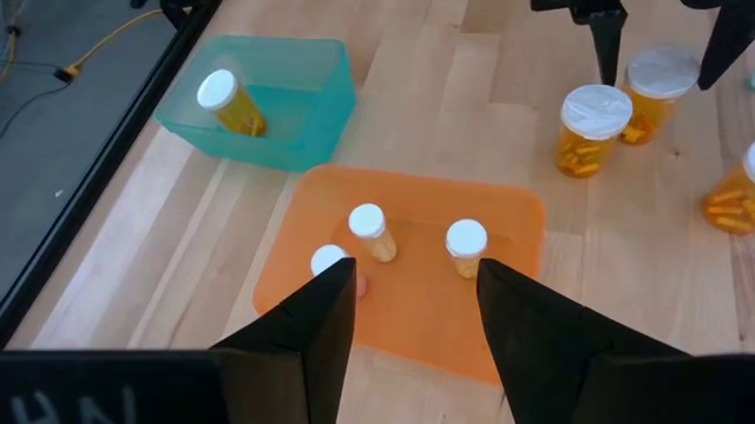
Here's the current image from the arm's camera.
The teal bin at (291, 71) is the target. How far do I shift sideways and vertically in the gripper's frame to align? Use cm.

11.3 cm left, 6.3 cm up

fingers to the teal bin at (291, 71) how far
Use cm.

39.1 cm

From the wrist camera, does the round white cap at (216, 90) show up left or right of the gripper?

left

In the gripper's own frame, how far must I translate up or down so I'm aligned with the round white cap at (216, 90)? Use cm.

4.4 cm up

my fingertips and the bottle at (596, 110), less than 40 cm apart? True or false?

true

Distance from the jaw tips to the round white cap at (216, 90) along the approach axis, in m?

0.305 m

